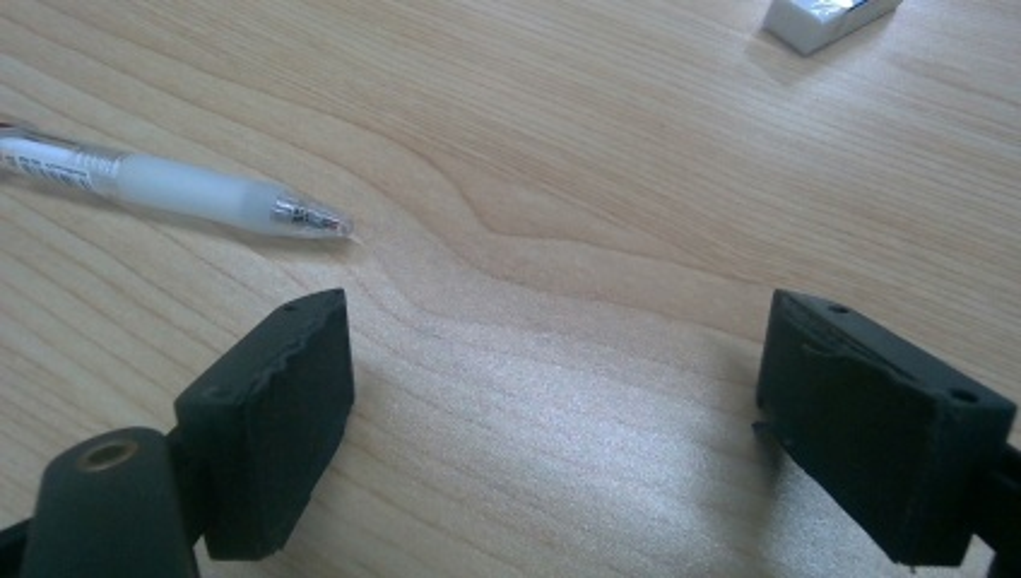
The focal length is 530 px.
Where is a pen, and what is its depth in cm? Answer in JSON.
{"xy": [140, 179], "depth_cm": 11.7}
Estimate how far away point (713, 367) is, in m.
0.10
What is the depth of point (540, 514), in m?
0.09
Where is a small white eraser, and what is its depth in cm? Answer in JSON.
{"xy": [817, 30], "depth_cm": 14.3}
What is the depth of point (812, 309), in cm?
7.8
